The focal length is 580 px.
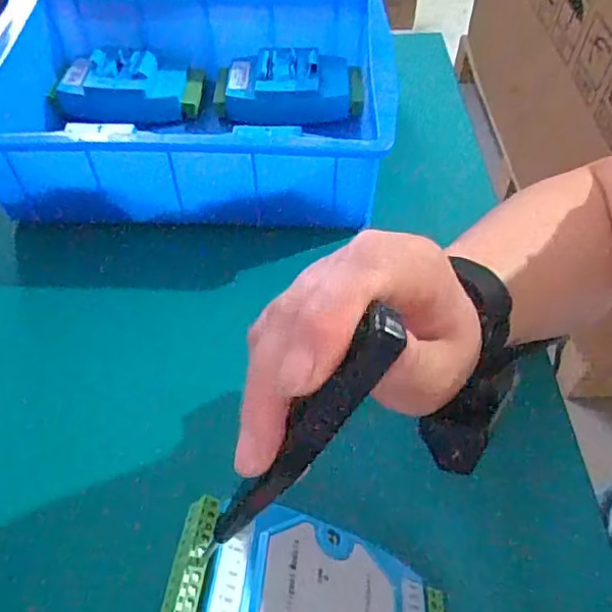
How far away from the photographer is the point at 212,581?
21.6cm

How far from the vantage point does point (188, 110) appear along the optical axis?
1.617 feet

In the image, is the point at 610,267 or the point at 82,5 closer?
the point at 610,267

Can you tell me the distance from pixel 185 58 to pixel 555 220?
1.103 ft

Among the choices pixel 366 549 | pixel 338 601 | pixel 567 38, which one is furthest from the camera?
pixel 567 38

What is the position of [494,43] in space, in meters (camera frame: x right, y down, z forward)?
(0.489, -0.683, 1.516)

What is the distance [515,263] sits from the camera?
31.5 centimetres

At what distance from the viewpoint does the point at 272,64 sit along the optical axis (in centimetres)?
49.2

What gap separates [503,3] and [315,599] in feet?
5.11

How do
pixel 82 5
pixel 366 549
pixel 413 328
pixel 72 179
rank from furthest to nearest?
pixel 82 5 → pixel 72 179 → pixel 366 549 → pixel 413 328

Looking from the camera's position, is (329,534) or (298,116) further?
(298,116)

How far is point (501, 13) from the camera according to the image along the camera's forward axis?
145.9 cm

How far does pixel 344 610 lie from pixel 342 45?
43.8cm

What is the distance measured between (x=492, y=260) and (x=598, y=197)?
112 mm

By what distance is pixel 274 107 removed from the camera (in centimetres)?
48.9

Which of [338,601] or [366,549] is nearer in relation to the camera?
[338,601]

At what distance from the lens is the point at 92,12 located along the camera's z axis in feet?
1.58

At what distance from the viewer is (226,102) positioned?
0.49 metres

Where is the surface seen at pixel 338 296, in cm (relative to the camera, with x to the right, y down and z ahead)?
(0.9, -0.3, 16.5)

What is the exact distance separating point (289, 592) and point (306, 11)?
1.453 feet

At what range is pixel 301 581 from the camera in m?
0.23

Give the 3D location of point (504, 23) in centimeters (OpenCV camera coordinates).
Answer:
(50.1, -71.3, 147.3)

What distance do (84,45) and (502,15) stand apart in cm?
128.7
